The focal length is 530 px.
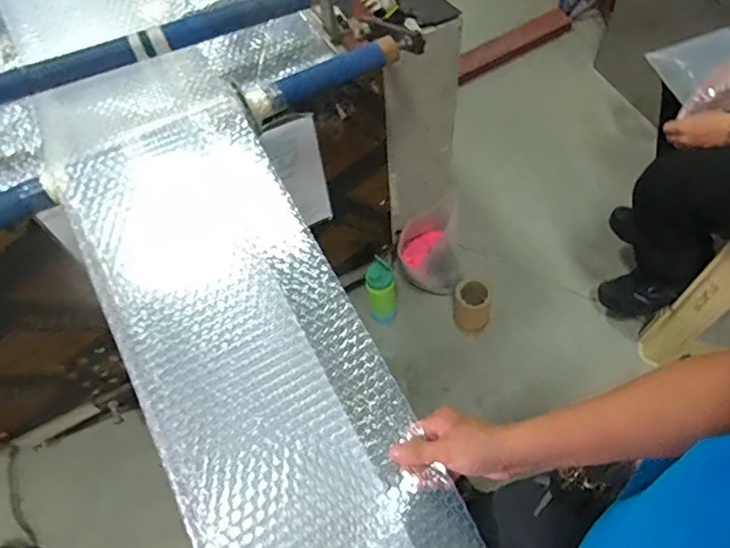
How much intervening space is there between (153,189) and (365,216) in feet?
2.05

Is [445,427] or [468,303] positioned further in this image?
[468,303]

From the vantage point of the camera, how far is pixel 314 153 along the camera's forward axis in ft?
3.15

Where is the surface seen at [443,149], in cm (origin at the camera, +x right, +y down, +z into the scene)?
(17.6, -27.8, 116.0)

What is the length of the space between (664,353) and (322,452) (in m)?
1.10

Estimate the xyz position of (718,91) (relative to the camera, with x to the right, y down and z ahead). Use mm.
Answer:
(680, -351, 935)

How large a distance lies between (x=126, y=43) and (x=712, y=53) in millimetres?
1054

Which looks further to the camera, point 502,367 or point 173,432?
point 502,367

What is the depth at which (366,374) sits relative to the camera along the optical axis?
0.54 meters

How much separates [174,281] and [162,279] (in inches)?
0.55

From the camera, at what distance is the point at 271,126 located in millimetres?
889

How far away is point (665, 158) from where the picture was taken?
3.122ft

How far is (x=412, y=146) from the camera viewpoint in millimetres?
1123

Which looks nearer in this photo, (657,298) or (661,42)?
(657,298)

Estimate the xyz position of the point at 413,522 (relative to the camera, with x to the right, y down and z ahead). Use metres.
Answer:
(0.046, 0.227, 0.482)

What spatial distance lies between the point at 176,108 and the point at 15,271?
41.2 cm

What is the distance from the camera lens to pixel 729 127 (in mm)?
838

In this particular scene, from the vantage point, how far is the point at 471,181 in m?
1.67

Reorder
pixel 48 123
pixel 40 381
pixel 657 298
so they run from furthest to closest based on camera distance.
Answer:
pixel 657 298 > pixel 40 381 > pixel 48 123

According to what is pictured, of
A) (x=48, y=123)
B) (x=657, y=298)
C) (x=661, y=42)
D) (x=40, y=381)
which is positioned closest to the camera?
(x=48, y=123)

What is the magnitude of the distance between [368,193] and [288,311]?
63.1 cm

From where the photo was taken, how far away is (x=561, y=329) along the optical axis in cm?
141.2

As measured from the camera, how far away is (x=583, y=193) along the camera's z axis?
1618 millimetres
